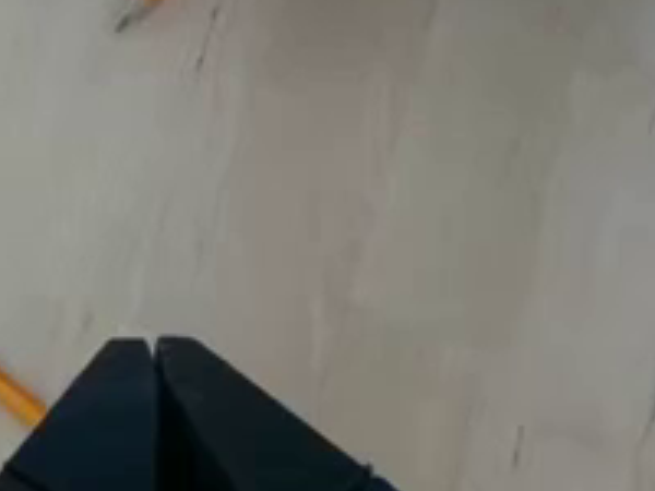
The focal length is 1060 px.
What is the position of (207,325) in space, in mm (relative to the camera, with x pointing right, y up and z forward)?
(-37, -25, 325)

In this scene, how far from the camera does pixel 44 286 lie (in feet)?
1.038

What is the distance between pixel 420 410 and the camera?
1.097 feet

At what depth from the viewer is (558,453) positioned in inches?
13.42

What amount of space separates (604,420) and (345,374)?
3.03 inches

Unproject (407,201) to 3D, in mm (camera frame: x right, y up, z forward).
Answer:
(23, 14, 345)

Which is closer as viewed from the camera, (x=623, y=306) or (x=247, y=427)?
(x=247, y=427)

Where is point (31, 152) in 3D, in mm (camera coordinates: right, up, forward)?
(-92, 29, 323)

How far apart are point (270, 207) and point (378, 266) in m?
0.037

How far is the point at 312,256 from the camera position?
13.23 inches

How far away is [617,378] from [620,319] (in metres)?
0.018

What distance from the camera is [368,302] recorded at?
33.7 centimetres

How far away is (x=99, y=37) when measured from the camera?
334 mm

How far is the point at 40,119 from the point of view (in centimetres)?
32.5

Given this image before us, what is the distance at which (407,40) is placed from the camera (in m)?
0.355

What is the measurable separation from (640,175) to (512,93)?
1.80 inches

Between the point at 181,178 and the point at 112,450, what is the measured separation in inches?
10.19

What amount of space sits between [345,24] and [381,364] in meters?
0.109

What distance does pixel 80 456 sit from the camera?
7.5 centimetres
